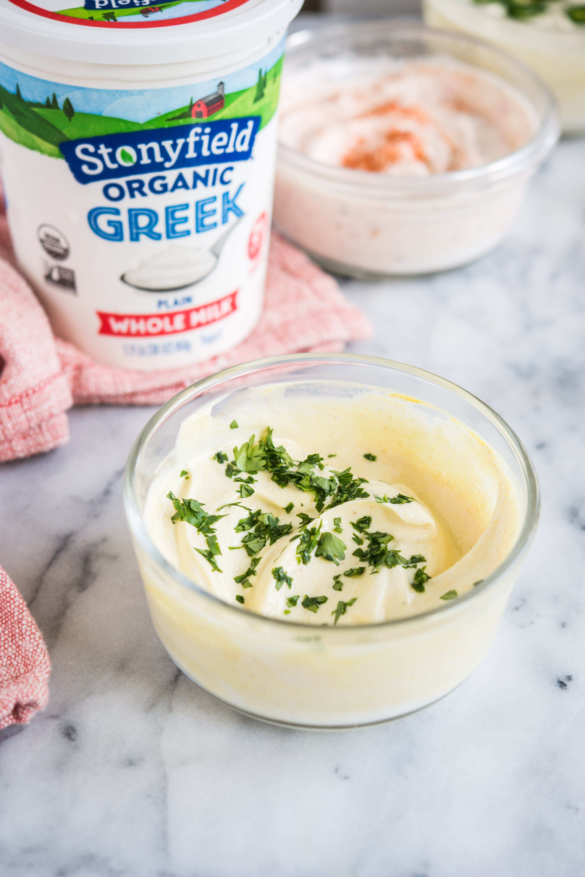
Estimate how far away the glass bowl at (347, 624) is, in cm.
52.0
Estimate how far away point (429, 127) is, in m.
0.698
